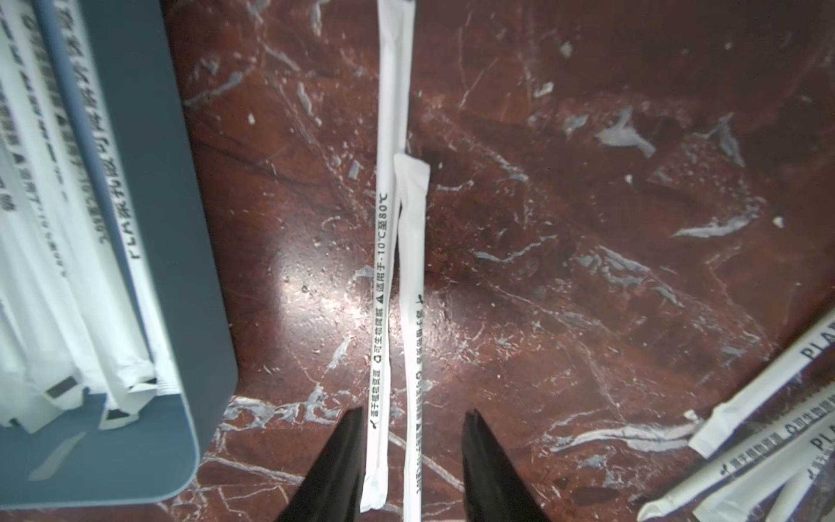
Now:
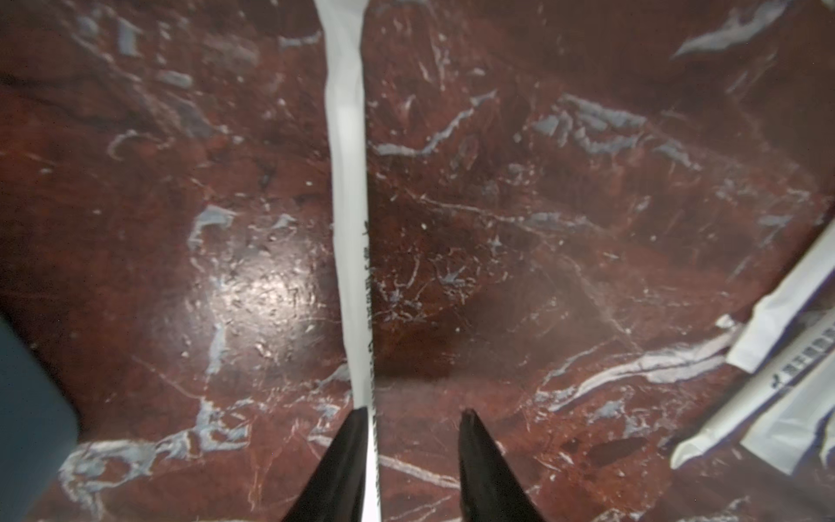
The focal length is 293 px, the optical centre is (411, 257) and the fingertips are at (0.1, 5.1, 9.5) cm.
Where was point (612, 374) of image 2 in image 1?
[601, 434]
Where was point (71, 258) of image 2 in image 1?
[274, 278]
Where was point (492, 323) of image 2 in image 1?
[523, 377]
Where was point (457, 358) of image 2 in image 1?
[493, 396]
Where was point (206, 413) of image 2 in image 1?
[316, 394]
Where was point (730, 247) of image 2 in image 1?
[699, 362]
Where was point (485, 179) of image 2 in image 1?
[538, 284]
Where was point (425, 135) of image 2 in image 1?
[508, 252]
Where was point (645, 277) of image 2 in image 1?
[635, 369]
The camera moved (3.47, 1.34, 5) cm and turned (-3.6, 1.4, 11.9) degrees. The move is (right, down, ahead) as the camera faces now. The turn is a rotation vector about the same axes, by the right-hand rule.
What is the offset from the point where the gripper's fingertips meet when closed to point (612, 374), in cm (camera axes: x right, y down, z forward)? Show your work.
In image 1: (601, 434)
Lens distortion: small
Corrected for the turn = (601, 434) rotated by (3.6, -1.4, -11.9) degrees = (614, 368)
Disparity in y = 368 - 374 = -6 px, too small to triangulate
Depth by eye ≈ 12.1 cm
Right of the camera ≈ 8.3 cm
Down from the camera ≈ 4.5 cm
Offset = (right, down, depth) - fingertips = (8.3, 4.5, 12.1) - (0.1, 5.1, 9.5) = (8.2, -0.6, 2.6) cm
Is that point where the fingertips would close? no
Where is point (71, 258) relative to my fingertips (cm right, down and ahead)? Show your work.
In image 1: (274, 278)
Lens distortion: small
Corrected for the turn = (274, 278) rotated by (3.6, -1.4, -11.9) degrees = (271, 289)
Disparity in x = 271 - 71 = 200 px
Pixels from centre = 271 - 411 = -140 px
Depth = (focal length * move right - pixels from centre * move ahead) / disparity = (293 * 3.47 - (-140) * 5) / 200 = (1016.71 - (-700)) / 200 = 1716.71 / 200 = 8.6 cm
Right of the camera = (x - centre x) * depth / focal length = (71 - 411) * 8.6 / 293 = -10.0 cm
Down from the camera = (y - centre y) * depth / focal length = (258 - 257) * 8.6 / 293 = 0.0 cm
Offset = (right, down, depth) - fingertips = (-10.0, 0.0, 8.6) - (0.1, 5.1, 9.5) = (-10.1, -5.1, -0.9) cm
Is that point where the fingertips would close? no
